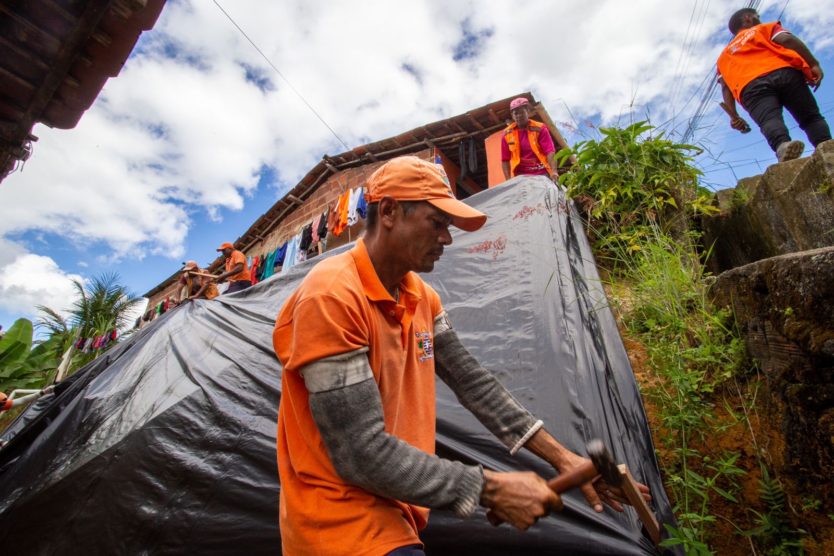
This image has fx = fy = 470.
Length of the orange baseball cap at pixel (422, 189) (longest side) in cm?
26.9 cm
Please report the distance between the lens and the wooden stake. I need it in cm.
102.2 cm
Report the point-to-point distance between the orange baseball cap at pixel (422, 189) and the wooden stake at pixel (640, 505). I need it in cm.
83.3 cm
